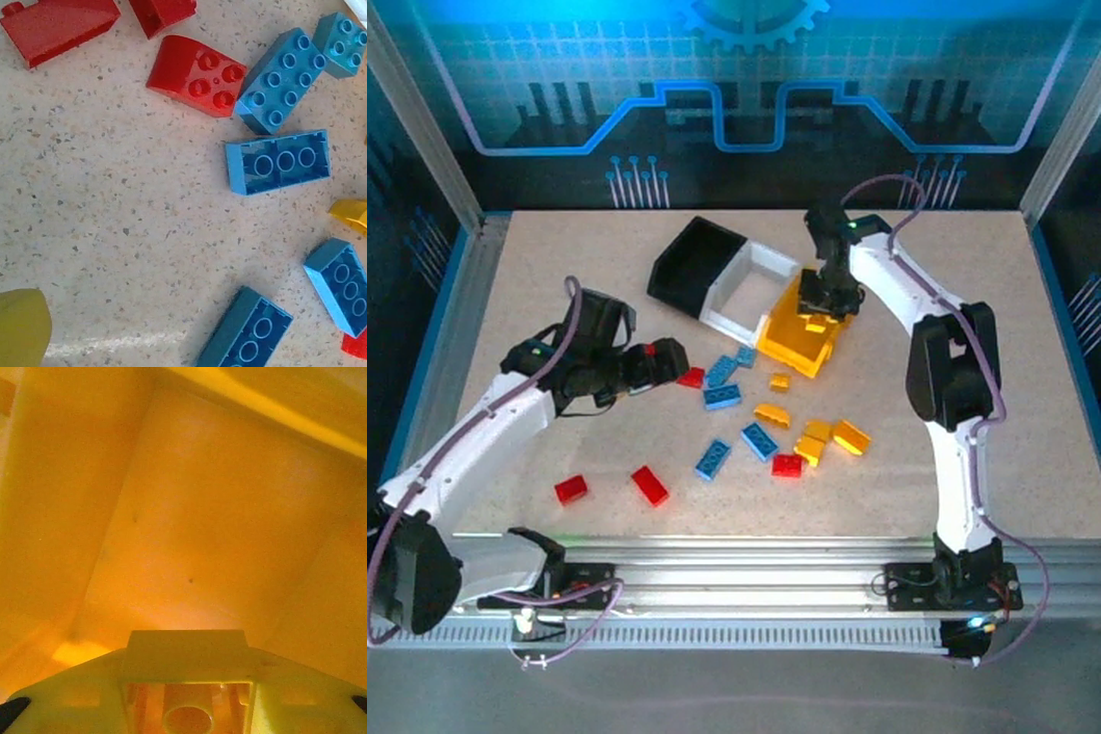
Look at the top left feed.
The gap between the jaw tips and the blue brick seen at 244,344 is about 168 mm.
